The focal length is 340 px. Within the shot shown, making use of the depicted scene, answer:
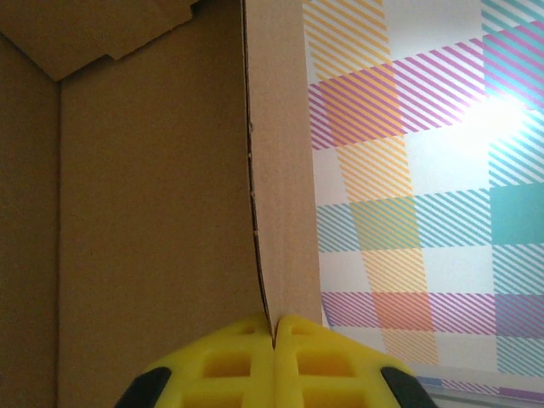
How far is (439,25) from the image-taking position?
34.2 cm

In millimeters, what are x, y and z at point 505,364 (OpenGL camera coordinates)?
(387, -259, -540)

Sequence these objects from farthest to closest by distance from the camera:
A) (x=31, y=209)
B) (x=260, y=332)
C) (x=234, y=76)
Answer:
(x=31, y=209)
(x=234, y=76)
(x=260, y=332)

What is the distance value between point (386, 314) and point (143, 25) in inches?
22.11

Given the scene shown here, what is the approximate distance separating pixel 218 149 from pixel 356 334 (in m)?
0.58

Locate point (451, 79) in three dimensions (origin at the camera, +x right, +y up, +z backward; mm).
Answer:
(201, 138, -362)

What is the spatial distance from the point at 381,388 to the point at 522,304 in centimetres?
55.0

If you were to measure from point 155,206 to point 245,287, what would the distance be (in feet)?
0.20

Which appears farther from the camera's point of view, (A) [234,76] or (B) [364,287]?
(B) [364,287]

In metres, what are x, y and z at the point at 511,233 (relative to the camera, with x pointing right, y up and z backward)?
(0.312, -0.036, -0.425)

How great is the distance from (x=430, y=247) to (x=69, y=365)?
45.5 centimetres

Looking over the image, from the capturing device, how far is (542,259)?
428 mm

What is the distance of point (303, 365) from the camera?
0.237 ft

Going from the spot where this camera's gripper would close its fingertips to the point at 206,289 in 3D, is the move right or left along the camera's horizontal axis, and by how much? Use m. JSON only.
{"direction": "left", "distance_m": 0.029}

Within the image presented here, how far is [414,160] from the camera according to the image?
422mm

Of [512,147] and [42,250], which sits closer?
[42,250]

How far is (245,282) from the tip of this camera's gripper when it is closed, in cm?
4.8

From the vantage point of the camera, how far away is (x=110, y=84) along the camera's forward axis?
0.18 meters

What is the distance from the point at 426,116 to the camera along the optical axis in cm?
39.0

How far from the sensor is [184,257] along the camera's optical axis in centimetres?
15.2

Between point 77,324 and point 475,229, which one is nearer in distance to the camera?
point 77,324

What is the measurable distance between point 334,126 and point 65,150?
0.33 meters

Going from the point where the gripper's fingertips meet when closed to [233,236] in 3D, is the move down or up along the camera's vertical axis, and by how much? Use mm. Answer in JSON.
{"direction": "up", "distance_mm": 22}

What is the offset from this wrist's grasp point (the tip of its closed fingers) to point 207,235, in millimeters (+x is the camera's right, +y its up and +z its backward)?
(-28, 21, -56)

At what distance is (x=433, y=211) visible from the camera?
0.45 meters

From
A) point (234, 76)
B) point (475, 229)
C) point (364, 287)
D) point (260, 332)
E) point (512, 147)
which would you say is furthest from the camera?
point (364, 287)

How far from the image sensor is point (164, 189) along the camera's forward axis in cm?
16.1
